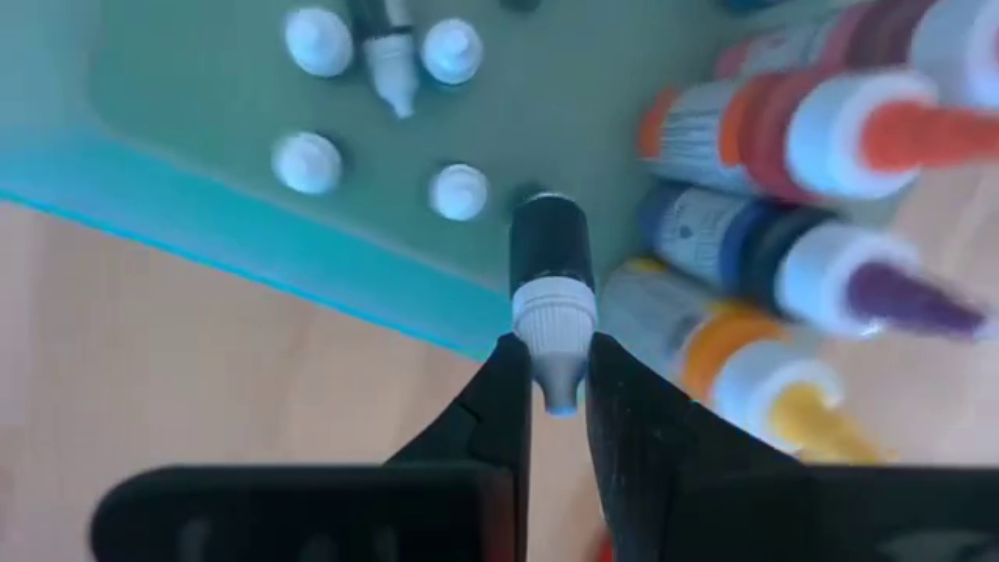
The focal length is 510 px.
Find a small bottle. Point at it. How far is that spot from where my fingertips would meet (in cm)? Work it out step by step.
Where the fingertips would meet: pixel (546, 366), depth ~ 10.9 cm
Small bottle: pixel (317, 33), depth ~ 15.9 cm
Ahead = object depth - fingertip depth = 15.9 - 10.9 = 5.0 cm
Right of the fingertips ~ -6.7 cm
Down from the fingertips ~ -9.6 cm
Total distance = sqrt(ahead**2 + right**2 + down**2) = sqrt(5.0**2 + (-6.7)**2 + (-9.6)**2) = 12.7 cm
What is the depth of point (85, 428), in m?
0.20
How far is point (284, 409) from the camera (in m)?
0.21
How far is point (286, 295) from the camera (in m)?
0.20
